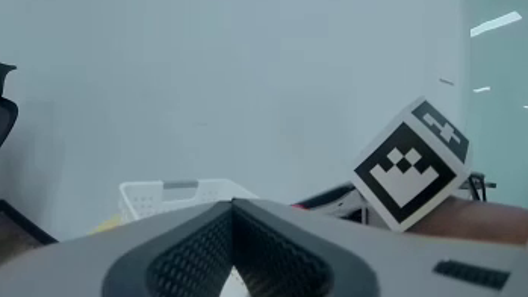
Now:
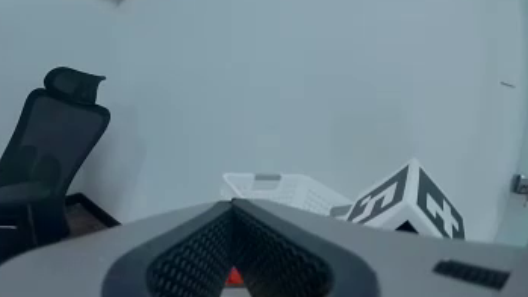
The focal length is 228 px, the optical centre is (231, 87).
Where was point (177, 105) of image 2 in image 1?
[99, 100]
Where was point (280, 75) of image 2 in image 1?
[210, 68]
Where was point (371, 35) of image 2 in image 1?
[307, 29]
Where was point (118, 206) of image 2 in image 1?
[41, 215]
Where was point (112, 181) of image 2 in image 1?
[33, 186]
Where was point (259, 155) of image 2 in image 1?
[187, 155]
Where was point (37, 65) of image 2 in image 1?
out of view
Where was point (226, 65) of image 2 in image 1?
[152, 57]
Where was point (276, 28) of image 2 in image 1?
[207, 17]
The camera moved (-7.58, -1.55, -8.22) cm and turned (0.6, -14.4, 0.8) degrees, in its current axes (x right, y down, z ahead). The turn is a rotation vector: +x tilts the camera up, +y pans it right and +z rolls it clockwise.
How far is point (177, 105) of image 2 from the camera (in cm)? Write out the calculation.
Same point in image 1: (99, 100)
Lens distortion: too large to triangulate
Estimated depth ≈ 124.5 cm
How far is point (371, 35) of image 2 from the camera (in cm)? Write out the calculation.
Same point in image 1: (307, 29)
Lens distortion: too large to triangulate
Estimated depth ≈ 91.1 cm
